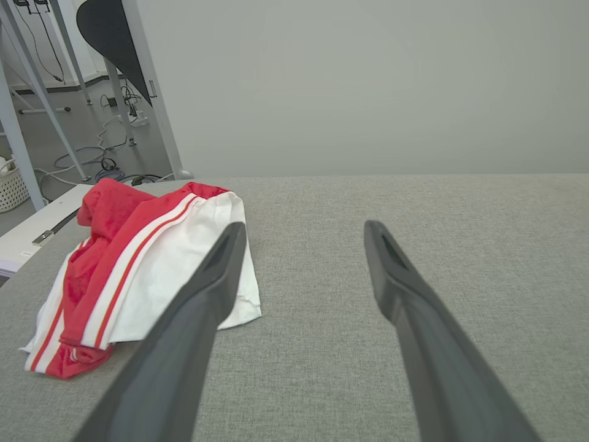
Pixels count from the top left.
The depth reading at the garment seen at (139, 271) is 9 inches.
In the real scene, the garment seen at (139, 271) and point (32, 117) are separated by 103 inches, point to point.
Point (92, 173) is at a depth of 50 inches.
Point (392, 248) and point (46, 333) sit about 11 inches from each other.
